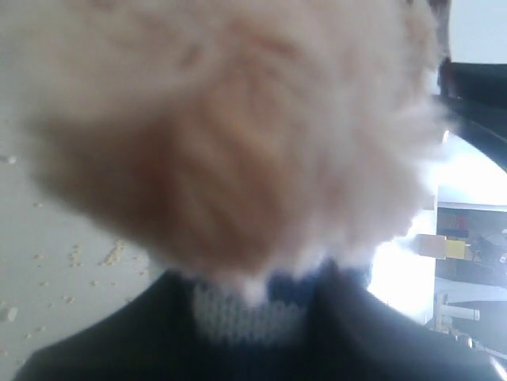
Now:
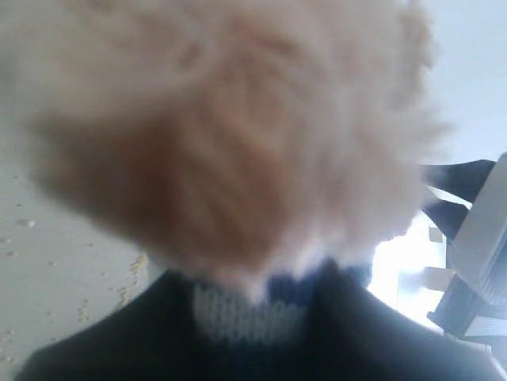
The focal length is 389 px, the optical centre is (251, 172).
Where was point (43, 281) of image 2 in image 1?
[28, 223]
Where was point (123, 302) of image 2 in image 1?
[115, 249]
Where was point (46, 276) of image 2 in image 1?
[31, 218]
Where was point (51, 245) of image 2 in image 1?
[35, 186]
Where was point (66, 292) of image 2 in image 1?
[54, 236]
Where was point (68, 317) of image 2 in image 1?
[57, 262]
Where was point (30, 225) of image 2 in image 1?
[11, 163]
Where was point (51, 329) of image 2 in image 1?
[39, 273]
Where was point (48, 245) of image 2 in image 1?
[32, 185]
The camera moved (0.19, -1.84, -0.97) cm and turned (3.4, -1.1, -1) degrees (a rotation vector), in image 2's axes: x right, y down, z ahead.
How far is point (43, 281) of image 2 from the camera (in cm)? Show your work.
In image 1: (28, 223)
Lens distortion: small
Corrected for the turn = (28, 223) rotated by (-3.4, 1.1, 1) degrees = (35, 242)
Parallax in y = 242 - 281 = -39 px
Pixels from centre = 242 - 172 = 70 px
Depth = (focal length × move down - pixels from centre × move ahead) / parallax = (389 × (-1.84) - 70 × (-0.97)) / (-39) = (-715.76 - (-67.9)) / (-39) = -647.86 / (-39) = 16.6 cm
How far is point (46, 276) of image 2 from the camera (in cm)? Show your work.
In image 1: (31, 218)
Lens distortion: small
Corrected for the turn = (31, 218) rotated by (-3.4, 1.1, 1) degrees = (38, 237)
Parallax in y = 237 - 276 = -39 px
Pixels from centre = 237 - 172 = 65 px
Depth = (focal length × move down - pixels from centre × move ahead) / parallax = (389 × (-1.84) - 65 × (-0.97)) / (-39) = (-715.76 - (-63.05)) / (-39) = -652.71 / (-39) = 16.7 cm
